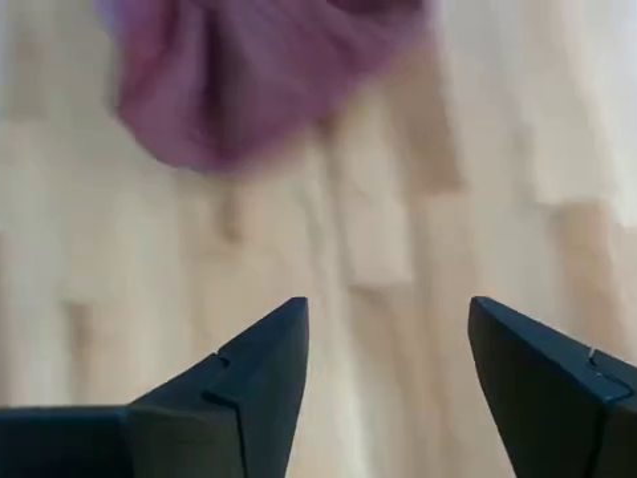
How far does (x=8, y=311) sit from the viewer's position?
0.301m

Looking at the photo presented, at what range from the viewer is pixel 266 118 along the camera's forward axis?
10.83 inches

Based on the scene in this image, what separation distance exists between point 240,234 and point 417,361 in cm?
13.7

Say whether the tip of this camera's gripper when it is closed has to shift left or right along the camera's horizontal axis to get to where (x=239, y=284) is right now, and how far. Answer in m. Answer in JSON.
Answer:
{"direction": "left", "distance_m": 0.070}

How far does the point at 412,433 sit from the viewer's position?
0.839 ft

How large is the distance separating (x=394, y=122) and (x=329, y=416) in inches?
7.45

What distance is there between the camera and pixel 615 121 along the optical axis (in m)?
0.255

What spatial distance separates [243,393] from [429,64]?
26.8cm

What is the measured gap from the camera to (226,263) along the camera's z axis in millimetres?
283

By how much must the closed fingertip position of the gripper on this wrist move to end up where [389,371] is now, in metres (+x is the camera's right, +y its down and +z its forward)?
(0.024, 0.062, 0.154)

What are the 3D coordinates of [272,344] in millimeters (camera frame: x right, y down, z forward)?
(-8, 19, 77)

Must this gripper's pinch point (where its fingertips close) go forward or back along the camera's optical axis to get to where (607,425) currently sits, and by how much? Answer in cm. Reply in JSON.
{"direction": "back", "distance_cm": 5.3}

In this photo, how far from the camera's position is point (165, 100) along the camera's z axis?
27.4 centimetres

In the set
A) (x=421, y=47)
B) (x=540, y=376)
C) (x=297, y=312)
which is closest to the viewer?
(x=540, y=376)

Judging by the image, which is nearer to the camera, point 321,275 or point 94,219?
point 321,275

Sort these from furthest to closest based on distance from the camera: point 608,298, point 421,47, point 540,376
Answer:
1. point 421,47
2. point 608,298
3. point 540,376

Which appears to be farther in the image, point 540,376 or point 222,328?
point 222,328

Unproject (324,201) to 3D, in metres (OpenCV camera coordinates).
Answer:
(0.004, -0.024, 0.278)

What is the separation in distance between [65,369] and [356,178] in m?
0.225

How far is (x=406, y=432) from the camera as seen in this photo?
0.256 metres

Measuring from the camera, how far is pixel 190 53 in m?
0.278

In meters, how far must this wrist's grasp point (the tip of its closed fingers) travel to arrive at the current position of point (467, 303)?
0.168

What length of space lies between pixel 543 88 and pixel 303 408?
0.253m

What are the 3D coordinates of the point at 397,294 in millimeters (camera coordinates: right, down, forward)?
(49, 34, 265)

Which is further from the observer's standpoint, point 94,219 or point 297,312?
point 94,219

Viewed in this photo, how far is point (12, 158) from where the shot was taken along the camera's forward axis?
1.025 ft

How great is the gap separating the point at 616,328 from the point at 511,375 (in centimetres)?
21.7
